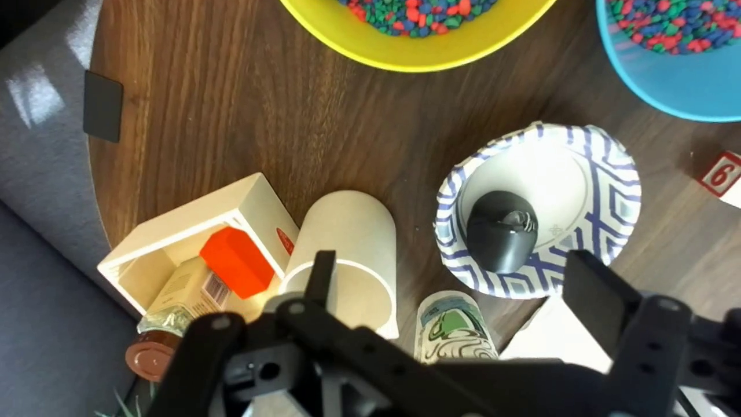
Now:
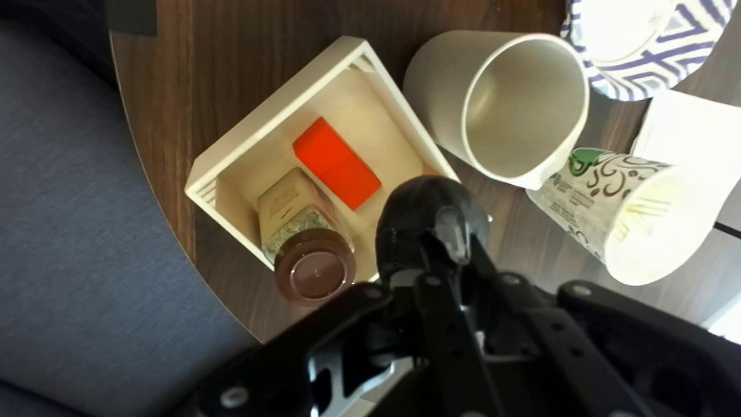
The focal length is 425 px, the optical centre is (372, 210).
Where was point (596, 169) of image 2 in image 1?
[440, 343]
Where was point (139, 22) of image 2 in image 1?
[107, 131]
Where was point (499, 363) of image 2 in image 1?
on the gripper
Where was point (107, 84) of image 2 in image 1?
hidden
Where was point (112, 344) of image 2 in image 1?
hidden
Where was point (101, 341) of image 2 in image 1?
hidden
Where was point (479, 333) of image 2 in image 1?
on the gripper
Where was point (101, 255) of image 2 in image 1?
hidden
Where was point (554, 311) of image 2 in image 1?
on the gripper
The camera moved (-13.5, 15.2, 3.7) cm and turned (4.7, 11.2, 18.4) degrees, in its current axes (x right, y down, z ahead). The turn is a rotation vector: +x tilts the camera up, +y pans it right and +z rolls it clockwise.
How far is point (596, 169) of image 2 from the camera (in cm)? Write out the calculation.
Match in image 1: (440, 343)
Lens distortion: small
Corrected for the turn = (440, 343) rotated by (-4.7, -11.2, -18.4) degrees = (403, 363)
Parallax in y = 363 − 169 = 194 px
Pixels from centre = 363 − 210 = 153 px
Depth = (focal length × move down − pixels from centre × move ahead) / parallax = (425 × 15.2 − 153 × 3.7) / 194 = (6460 − 566.1) / 194 = 5893.9 / 194 = 30.4 cm
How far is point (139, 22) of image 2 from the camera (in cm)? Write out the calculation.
Match in image 1: (107, 131)
Lens distortion: small
Corrected for the turn = (107, 131) rotated by (-4.7, -11.2, -18.4) degrees = (-32, 272)
Parallax in y = 272 − 22 = 250 px
Pixels from centre = 272 − 210 = 62 px
Depth = (focal length × move down − pixels from centre × move ahead) / parallax = (425 × 15.2 − 62 × 3.7) / 250 = (6460 − 229.4) / 250 = 6230.6 / 250 = 24.9 cm
